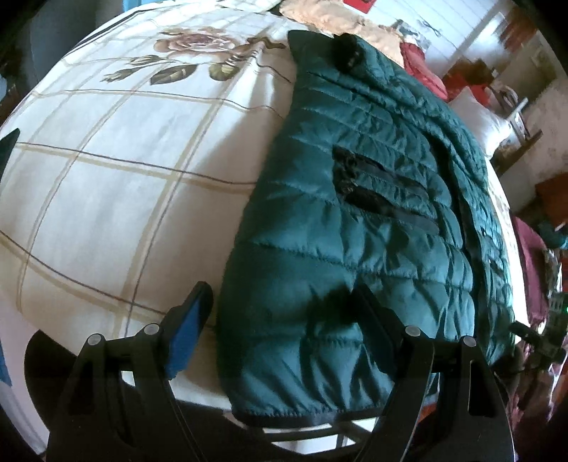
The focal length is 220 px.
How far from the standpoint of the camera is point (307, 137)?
0.517 feet

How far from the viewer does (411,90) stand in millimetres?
220

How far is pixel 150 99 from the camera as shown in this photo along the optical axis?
16.3 centimetres

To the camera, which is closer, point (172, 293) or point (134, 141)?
point (172, 293)

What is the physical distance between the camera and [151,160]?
13.9 centimetres

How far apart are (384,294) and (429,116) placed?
28.4 cm

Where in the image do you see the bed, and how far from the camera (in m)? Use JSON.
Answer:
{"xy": [107, 171], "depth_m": 0.124}

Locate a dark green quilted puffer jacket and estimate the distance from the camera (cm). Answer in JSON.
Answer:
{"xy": [355, 220], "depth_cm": 13.4}

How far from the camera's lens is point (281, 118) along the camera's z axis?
0.194 meters

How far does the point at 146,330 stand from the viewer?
69 mm

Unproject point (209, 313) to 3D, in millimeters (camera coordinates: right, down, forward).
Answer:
(-37, 43, 105)

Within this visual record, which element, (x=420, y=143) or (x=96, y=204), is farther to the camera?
(x=420, y=143)

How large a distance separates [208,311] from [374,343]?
8.1cm

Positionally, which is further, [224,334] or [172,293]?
[172,293]

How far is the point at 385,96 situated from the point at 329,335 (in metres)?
0.288

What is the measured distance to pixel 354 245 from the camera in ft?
0.408

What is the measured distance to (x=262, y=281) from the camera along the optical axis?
0.327 feet

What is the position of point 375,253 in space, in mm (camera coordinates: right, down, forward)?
(58, 13, 126)
